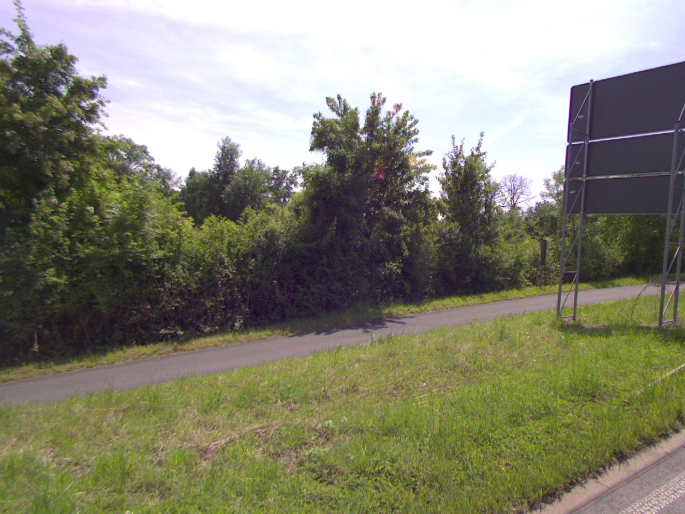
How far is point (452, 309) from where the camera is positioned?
46.3 ft

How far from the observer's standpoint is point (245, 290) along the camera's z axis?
12.6 meters

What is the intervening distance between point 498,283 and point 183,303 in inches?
445

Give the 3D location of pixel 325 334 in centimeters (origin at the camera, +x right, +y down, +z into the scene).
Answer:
(-39, 177, 1145)

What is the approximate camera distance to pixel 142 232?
11293mm

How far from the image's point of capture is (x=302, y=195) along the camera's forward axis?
14.8 meters

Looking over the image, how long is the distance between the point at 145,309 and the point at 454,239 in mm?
10308

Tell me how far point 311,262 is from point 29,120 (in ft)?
24.3

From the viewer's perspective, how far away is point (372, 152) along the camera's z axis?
47.7ft

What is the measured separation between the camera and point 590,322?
387 inches

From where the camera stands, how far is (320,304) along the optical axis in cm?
1350

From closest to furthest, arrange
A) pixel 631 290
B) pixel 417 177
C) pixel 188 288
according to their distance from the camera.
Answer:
pixel 188 288 < pixel 417 177 < pixel 631 290

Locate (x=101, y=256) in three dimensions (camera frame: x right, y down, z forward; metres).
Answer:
(-5.37, 0.00, 10.95)

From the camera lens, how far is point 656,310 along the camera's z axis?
33.8 feet

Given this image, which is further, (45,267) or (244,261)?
(244,261)

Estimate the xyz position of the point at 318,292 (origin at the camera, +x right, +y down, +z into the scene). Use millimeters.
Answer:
(-651, 928, 13254)

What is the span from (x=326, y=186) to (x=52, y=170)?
21.9ft

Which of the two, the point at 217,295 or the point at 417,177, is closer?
the point at 217,295

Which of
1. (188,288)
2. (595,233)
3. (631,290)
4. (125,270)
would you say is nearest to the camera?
(125,270)

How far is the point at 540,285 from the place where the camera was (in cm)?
1917

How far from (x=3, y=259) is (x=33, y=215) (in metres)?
1.05

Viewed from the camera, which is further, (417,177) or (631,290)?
(631,290)

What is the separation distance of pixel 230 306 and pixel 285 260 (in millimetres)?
2089
